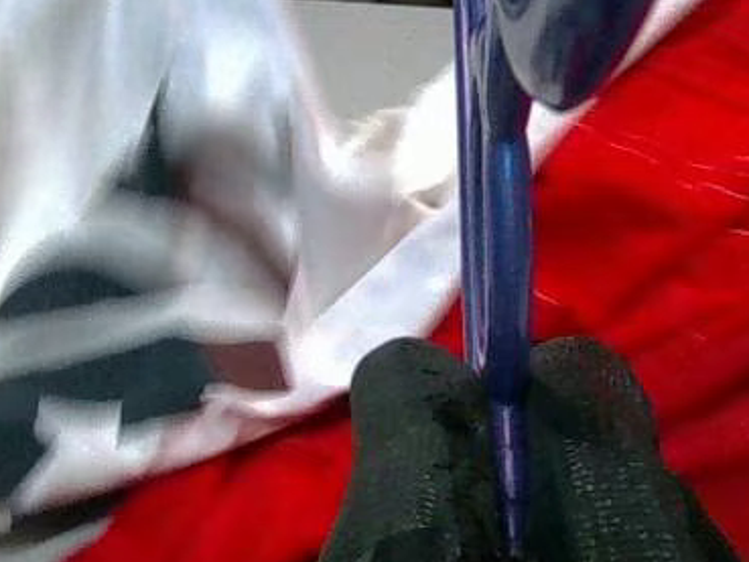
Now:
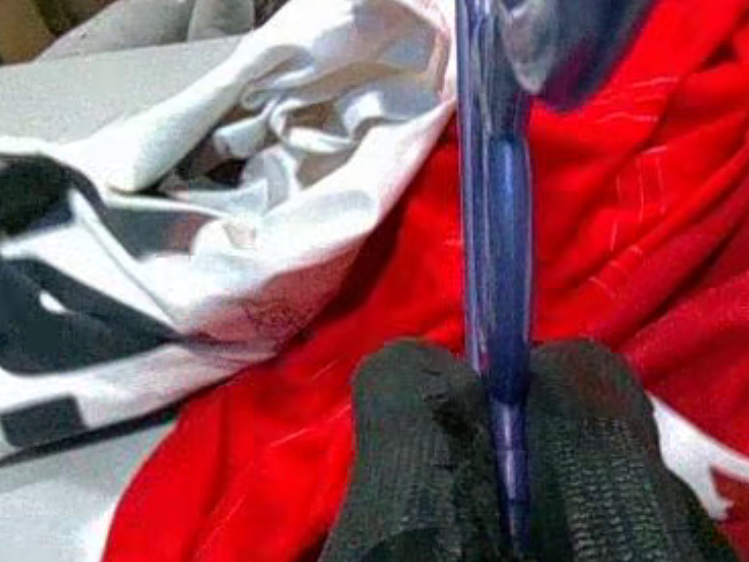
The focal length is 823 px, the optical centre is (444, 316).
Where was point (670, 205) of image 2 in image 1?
[745, 297]
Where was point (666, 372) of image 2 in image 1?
[700, 478]
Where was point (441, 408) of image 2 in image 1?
on the gripper
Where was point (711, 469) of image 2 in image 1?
out of view
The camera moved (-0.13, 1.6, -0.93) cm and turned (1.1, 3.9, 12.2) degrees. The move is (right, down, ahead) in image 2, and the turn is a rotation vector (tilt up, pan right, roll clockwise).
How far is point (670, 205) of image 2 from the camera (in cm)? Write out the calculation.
Match in image 1: (745, 297)
Lens distortion: small
Without the rotation = (745, 297) rotated by (-1.1, -3.9, -12.2) degrees = (674, 257)
Disparity in y = 257 − 205 = 52 px
Pixels from centre = 257 − 316 = -59 px
Depth = (focal length × move down − pixels from centre × move ahead) / disparity = (823 × 1.6 − (-59) × (-0.93)) / 52 = (1316.8 − 54.87) / 52 = 1261.93 / 52 = 24.3 cm
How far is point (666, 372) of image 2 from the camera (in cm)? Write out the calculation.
Match in image 1: (700, 478)
Lens distortion: small
Without the rotation = (700, 478) rotated by (-1.1, -3.9, -12.2) degrees = (670, 440)
Disparity in y = 440 − 372 = 68 px
Pixels from centre = 440 − 316 = 124 px
Depth = (focal length × move down − pixels from centre × move ahead) / disparity = (823 × 1.6 − 124 × (-0.93)) / 68 = (1316.8 − (-115.32)) / 68 = 1432.12 / 68 = 21.1 cm
